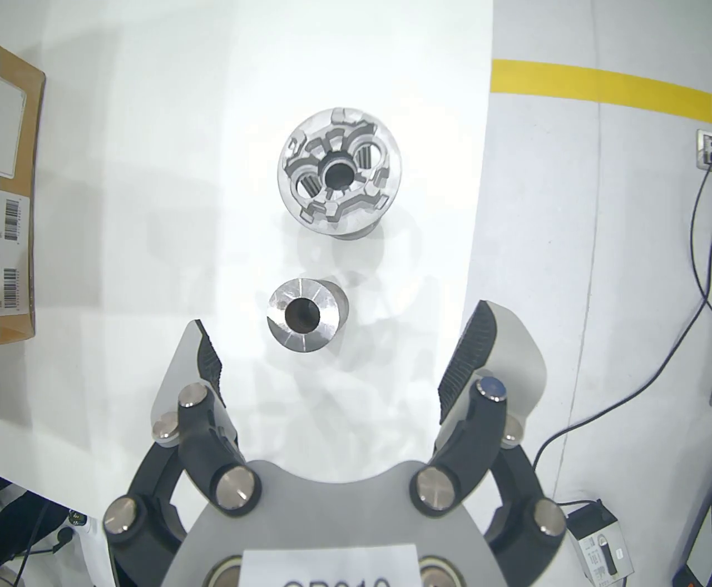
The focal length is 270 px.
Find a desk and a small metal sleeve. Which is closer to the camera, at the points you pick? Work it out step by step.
Desk: pixel (168, 166), depth ≈ 19.6 cm
Small metal sleeve: pixel (305, 322), depth ≈ 14.5 cm
Comparison: 14.5 < 19.6
Closer to the camera: small metal sleeve
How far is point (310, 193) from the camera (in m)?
0.13
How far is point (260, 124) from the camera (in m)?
0.18
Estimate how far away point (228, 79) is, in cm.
18.3
